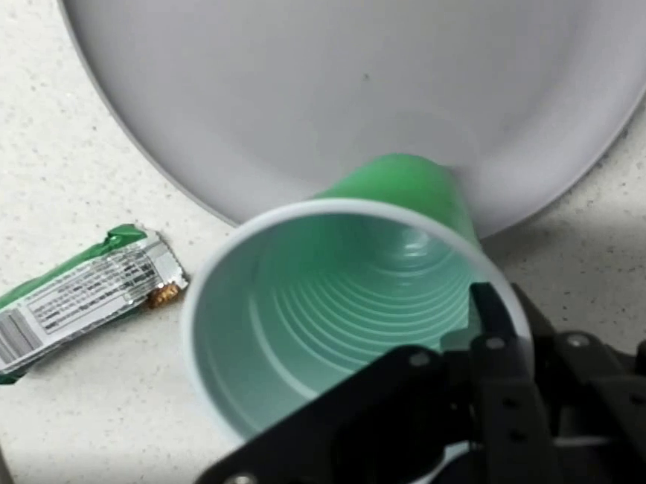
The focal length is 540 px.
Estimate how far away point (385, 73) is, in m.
0.254
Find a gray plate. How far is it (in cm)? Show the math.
Position in the image: (263, 91)
Opposite edges: (117, 117), (628, 117)
Size in pixels = 628 − 117 = 511 px
Real size ≈ 23.6 cm
Distance = focal length × real size ÷ size in pixels = 540 × 23.6 ÷ 511 = 24.9 cm
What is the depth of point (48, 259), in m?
0.306
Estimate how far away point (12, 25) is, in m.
0.256
